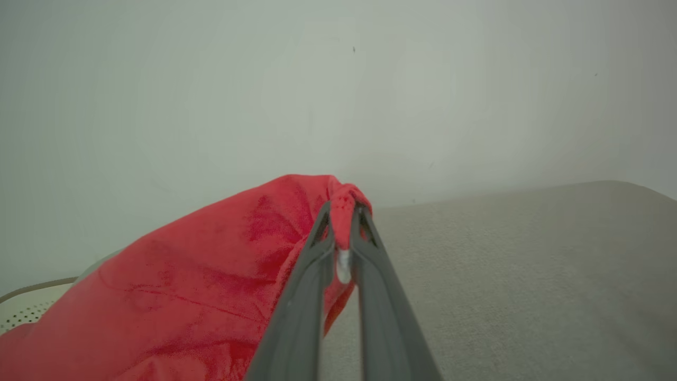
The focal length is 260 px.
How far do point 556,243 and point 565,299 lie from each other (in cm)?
9.8

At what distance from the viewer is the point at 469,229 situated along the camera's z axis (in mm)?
364

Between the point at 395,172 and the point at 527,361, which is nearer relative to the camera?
the point at 527,361

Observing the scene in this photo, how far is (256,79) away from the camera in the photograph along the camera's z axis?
17.43 inches

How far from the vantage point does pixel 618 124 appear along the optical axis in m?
0.571

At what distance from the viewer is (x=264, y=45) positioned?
1.382 ft

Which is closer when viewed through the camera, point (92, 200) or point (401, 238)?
point (401, 238)

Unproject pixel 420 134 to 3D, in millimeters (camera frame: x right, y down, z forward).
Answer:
(171, -101, 528)

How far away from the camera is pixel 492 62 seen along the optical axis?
0.477 m

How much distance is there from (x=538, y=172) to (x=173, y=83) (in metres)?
0.794

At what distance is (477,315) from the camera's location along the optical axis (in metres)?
0.246

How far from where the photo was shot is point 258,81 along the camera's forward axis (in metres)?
0.446

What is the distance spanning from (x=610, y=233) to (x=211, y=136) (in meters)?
0.647

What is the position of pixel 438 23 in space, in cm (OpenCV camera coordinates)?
(17.4, -27.5, 43.6)

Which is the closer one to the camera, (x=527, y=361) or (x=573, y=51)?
(x=527, y=361)

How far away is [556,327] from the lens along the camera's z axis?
0.758 feet

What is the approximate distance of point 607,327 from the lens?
0.226 m

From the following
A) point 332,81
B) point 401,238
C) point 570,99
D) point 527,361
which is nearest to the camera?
point 527,361

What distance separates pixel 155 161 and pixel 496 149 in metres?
0.704

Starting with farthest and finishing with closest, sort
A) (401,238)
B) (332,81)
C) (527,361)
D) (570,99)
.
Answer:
(570,99), (332,81), (401,238), (527,361)

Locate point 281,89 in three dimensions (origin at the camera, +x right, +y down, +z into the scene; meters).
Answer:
(-0.098, -0.166, 0.456)

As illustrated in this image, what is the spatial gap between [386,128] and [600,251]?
36.7cm

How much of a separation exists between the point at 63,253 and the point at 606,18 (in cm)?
124.2
